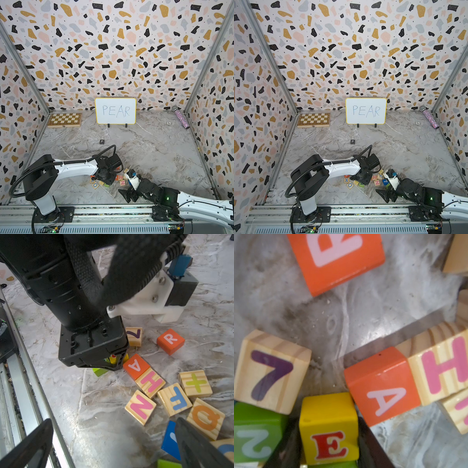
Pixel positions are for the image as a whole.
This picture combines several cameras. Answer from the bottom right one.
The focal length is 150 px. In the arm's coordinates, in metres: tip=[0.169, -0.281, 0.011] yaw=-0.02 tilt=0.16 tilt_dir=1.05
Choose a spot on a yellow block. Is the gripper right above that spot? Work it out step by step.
Yellow block: pixel (328, 428)
Spot straight below the gripper: (329, 425)
Offset right in the picture ≈ -0.002 m
Offset up in the picture ≈ 0.017 m, ignoring height (the point only appears below the landing spot because of the viewpoint)
Picture right, in the arm's axes = (cos(yaw), sin(yaw)) = (cos(-0.02), sin(-0.02)) = (1.000, -0.020)
Picture up, in the arm's axes = (-sin(yaw), cos(yaw)) = (0.020, 1.000)
Move = offset right × picture right + offset up × picture up = -0.002 × (1.000, -0.020) + 0.017 × (0.020, 1.000) = (-0.002, 0.017) m
Target = tip + move = (0.169, -0.281) + (-0.002, 0.017) = (0.167, -0.264) m
Length of the move = √((-0.002)² + 0.017²) = 0.017 m
Lined up (within 0.02 m)? 0.017 < 0.02, so yes
